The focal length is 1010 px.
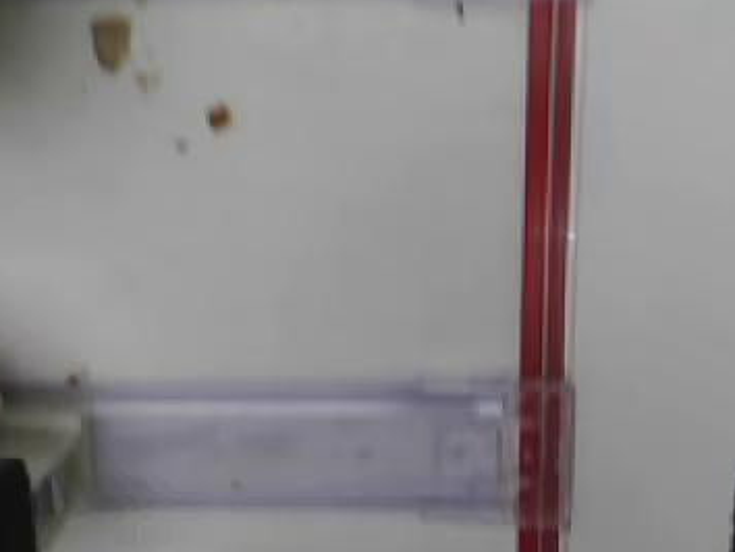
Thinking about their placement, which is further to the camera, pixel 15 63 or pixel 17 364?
pixel 17 364

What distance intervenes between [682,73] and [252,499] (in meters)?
0.143

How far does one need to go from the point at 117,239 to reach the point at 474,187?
8.3 cm

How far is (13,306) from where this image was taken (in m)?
0.242

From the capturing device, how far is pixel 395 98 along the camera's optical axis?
0.221 m

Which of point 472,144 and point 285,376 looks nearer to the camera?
point 472,144

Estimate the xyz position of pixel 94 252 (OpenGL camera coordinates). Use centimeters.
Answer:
(-6.3, 0.6, -23.7)

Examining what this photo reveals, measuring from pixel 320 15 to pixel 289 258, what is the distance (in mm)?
55

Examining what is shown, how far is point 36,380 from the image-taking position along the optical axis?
24.8cm

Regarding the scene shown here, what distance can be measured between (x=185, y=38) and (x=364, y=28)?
3.9cm

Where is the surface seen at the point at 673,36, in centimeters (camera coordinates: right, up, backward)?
(6.5, 5.1, -21.3)

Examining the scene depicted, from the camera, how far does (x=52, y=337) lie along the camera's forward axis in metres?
0.244

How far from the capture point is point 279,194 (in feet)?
0.753

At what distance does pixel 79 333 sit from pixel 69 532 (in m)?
0.055

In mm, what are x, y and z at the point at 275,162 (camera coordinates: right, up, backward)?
(-21, 25, -227)

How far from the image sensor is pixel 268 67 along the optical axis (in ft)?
0.724

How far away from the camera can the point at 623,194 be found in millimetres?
225

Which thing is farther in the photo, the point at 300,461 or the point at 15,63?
the point at 300,461

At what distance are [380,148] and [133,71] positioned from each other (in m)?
0.057

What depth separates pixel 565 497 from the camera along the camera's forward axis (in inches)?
9.80

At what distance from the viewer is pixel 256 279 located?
0.236m
